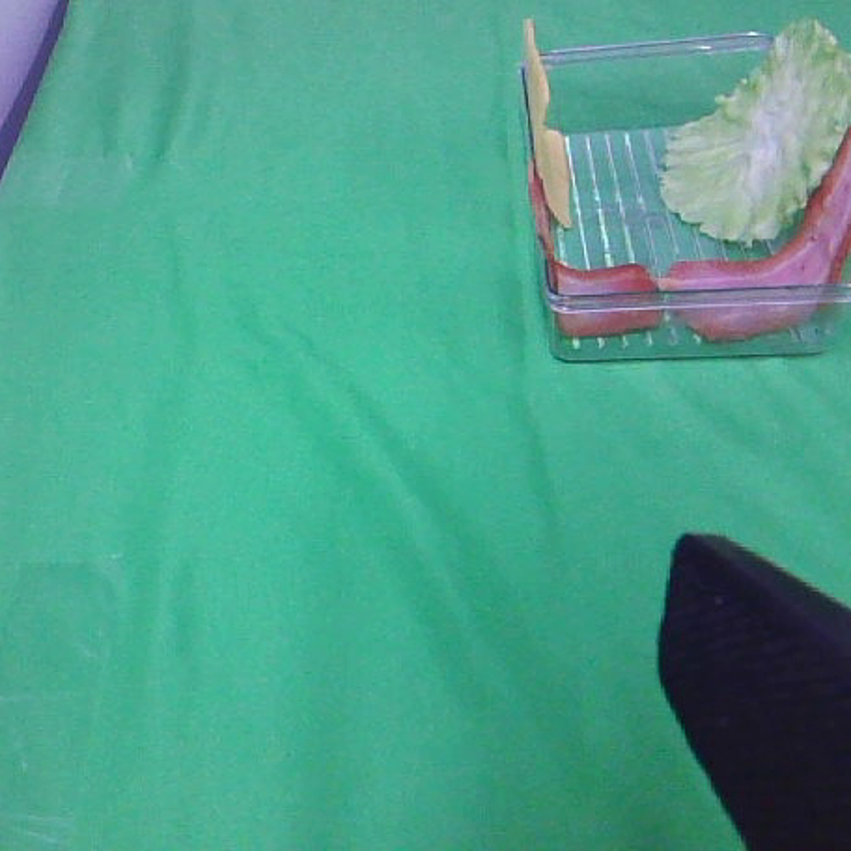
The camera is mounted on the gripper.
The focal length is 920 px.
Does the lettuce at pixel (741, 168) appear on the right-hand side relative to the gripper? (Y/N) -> Y
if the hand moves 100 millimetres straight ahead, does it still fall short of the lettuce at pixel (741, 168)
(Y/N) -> Y
